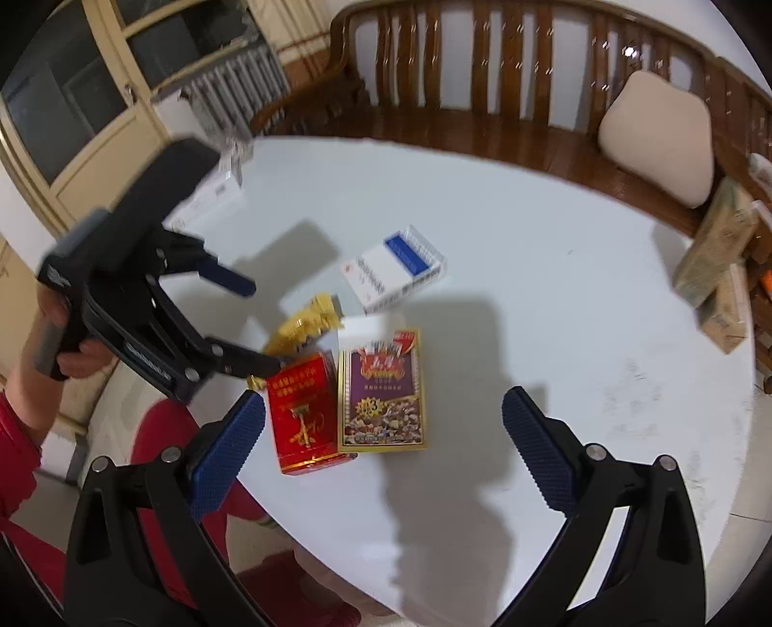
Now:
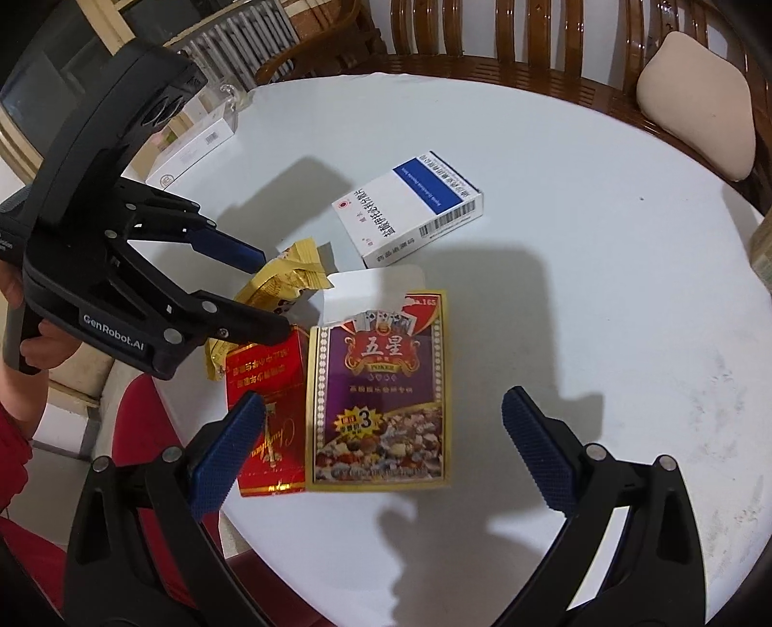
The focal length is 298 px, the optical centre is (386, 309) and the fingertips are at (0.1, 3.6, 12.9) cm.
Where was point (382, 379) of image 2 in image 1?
[383, 381]
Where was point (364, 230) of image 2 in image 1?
[364, 288]
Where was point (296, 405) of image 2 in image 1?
[324, 404]
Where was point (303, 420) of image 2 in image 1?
[334, 409]
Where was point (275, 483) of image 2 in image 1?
[309, 458]
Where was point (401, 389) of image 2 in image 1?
[394, 387]
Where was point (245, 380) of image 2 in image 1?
[283, 391]
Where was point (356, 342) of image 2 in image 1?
[366, 360]
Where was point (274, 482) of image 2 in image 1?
[309, 457]
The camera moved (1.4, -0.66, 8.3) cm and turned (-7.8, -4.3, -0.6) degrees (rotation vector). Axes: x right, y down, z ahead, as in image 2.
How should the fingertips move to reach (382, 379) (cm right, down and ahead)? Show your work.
Match in image 1: (383, 381)
Lens distortion: small
Without the rotation = (383, 381) rotated by (7.8, 4.3, 0.6) degrees = (405, 339)
Disparity in y = 339 - 379 = -40 px
Pixels from centre = 339 - 309 = 30 px
Depth = (focal length × move down - pixels from centre × move ahead) / disparity = (298 × (-0.66) - 30 × 8.3) / (-40) = (-196.68 - 249) / (-40) = -445.68 / (-40) = 11.1 cm
Right of the camera = (x - centre x) × depth / focal length = (382 - 386) × 11.1 / 298 = -0.1 cm
Down from the camera = (y - centre y) × depth / focal length = (379 - 309) × 11.1 / 298 = 2.6 cm
From the fingertips = (right, down, depth) - fingertips = (-0.1, 2.6, 11.1) - (0.1, 3.6, 12.9) = (-0.2, -1.0, -1.8) cm
Between the fingers? maybe
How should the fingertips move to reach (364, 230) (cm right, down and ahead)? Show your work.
Match in image 1: (364, 288)
Lens distortion: small
Without the rotation = (364, 288) rotated by (7.8, 4.3, 0.6) degrees = (387, 247)
Disparity in x = 387 - 364 = 23 px
Pixels from centre = 387 - 386 = 1 px
Depth = (focal length × move right - pixels from centre × move ahead) / disparity = (298 × 1.4 - 1 × 8.3) / 23 = (417.2 - 8.3) / 23 = 408.9 / 23 = 17.8 cm
Right of the camera ≈ -1.4 cm
Down from the camera ≈ -4.9 cm
From the fingertips = (right, down, depth) - fingertips = (-1.4, -4.9, 17.8) - (0.1, 3.6, 12.9) = (-1.5, -8.5, 4.9) cm
Between the fingers? no
